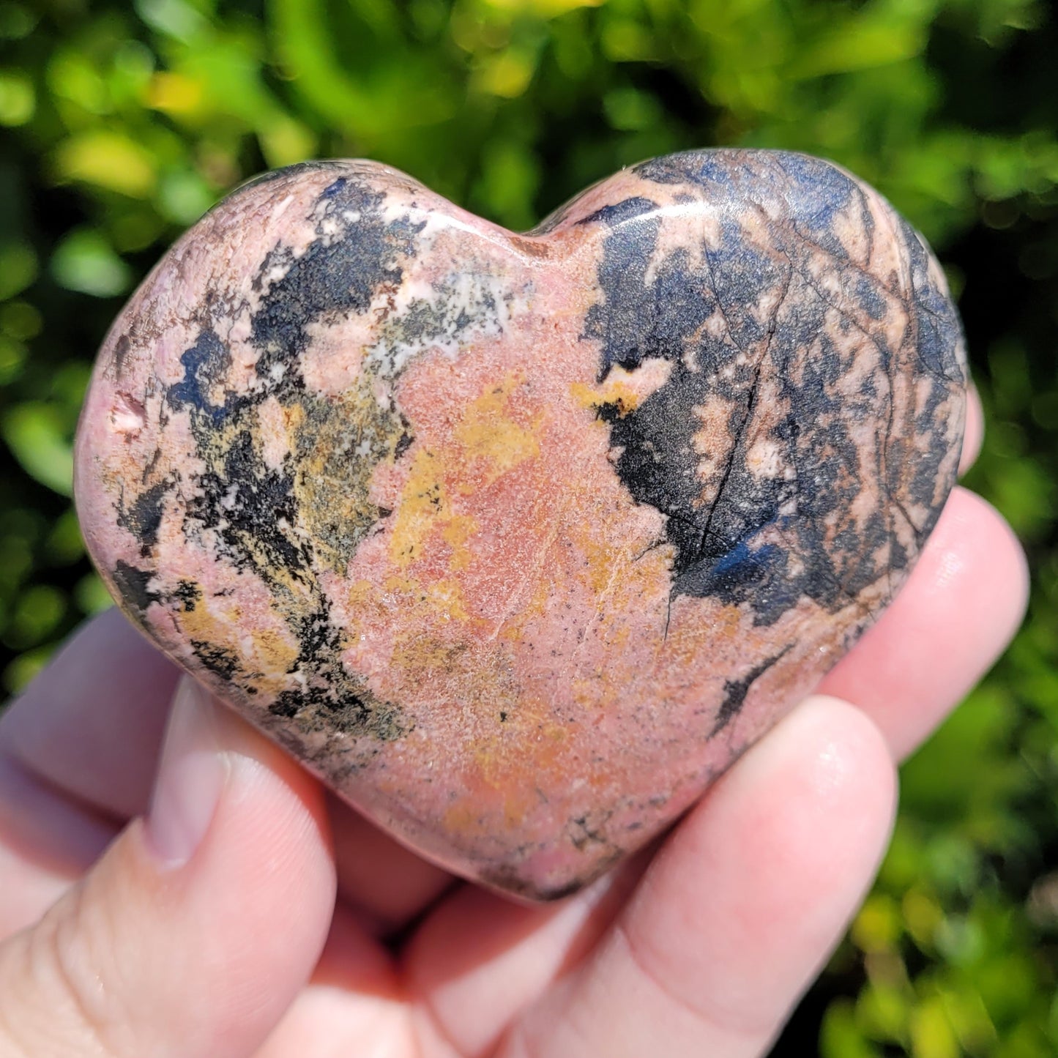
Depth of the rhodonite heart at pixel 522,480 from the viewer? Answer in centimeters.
I'd estimate 11.9 cm.
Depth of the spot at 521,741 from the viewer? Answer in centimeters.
I'd estimate 12.4 cm.
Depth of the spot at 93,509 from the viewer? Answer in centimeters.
I'd estimate 11.4 cm.
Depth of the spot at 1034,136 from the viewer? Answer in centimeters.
I'd estimate 16.3 cm.
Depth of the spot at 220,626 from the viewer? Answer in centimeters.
I'd estimate 11.6 cm.
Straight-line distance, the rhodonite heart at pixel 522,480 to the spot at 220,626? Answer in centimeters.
It comes to 2.6 cm.
